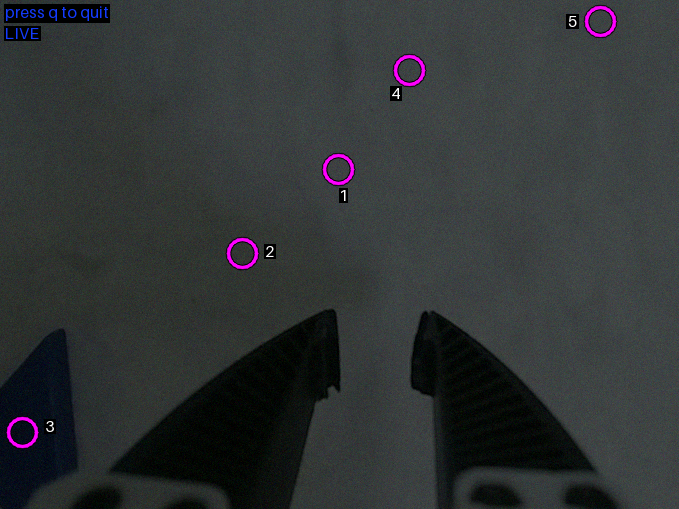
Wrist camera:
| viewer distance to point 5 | 12.9 cm |
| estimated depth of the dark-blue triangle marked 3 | 15.0 cm |
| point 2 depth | 14.6 cm |
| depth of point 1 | 14.1 cm |
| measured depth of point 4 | 13.5 cm |
